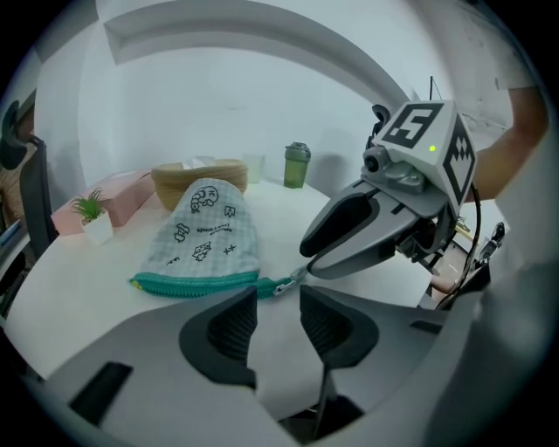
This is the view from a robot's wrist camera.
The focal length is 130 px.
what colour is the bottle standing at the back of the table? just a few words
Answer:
green
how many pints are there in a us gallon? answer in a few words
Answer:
8 pints
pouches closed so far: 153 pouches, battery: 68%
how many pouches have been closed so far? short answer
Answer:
153 pouches
Estimate the distance between the camera and the spot at (x=322, y=183). No need to be exact.
Answer:
I'd estimate 0.78 meters.
Can you estimate how far the zipper at (x=194, y=285) is from the spot at (x=291, y=163)? No need to be exact.
Answer:
0.42 meters or so.
Find the difference in distance from the camera, the zipper at (x=194, y=285) versus the spot at (x=231, y=300). No need to be exact.
Answer:
0.04 meters behind.
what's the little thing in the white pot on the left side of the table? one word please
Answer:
plant
Which is the closer of the two, the spot at (x=227, y=185) or the spot at (x=298, y=227)?
Answer:
The spot at (x=227, y=185) is the nearer one.
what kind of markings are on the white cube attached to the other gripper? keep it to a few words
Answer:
black and white square marker patterns
